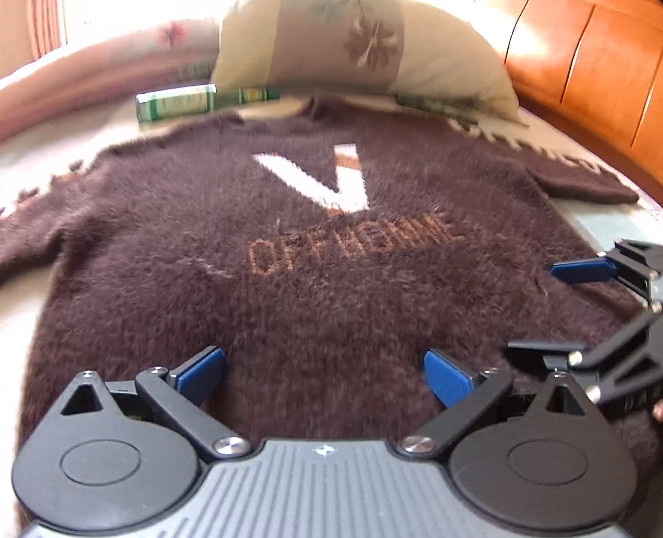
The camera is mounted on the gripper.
Please determine how far apart pixel [224, 69] and pixel [151, 244] are. I need it in meters. A rough figure will do.
=> 0.48 m
camera to pixel [224, 69] distance pls
I need it in meters. A rough figure will do.
=> 0.51 m
What's the z-distance of pixel [151, 244] from the camera? I need it in meters. A rough figure will do.
=> 0.20 m
Where along the depth axis is pixel [504, 98], counting from the camera? I need it in meters. A rough figure will do.
=> 0.62 m
Depth to pixel [323, 101], please. I need it in meters. A rough figure will do.
=> 0.42 m
Can you estimate how far pixel [588, 231] is from pixel [323, 101]? I need it in meters. A rough figure will do.
=> 0.40 m
